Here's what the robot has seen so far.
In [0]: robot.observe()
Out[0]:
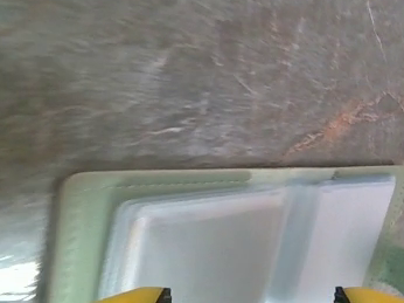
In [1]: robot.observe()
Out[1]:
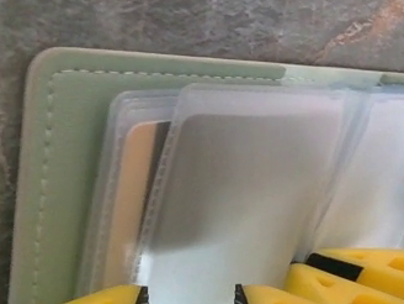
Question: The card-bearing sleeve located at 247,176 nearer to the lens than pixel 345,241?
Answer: Yes.

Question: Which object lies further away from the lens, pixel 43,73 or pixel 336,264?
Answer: Pixel 336,264 is deeper.

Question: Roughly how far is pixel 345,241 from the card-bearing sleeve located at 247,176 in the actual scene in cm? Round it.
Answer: approx 7 centimeters

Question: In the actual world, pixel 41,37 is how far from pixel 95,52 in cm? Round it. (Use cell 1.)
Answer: Best guess: 1 centimeter.

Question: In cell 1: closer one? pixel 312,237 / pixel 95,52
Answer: It's pixel 95,52.

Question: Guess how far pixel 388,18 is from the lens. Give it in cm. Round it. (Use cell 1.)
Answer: 13 centimeters from the camera.

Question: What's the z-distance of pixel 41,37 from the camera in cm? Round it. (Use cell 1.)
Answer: Its depth is about 8 centimeters.

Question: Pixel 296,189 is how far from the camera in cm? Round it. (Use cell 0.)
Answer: Estimated at 16 centimeters.

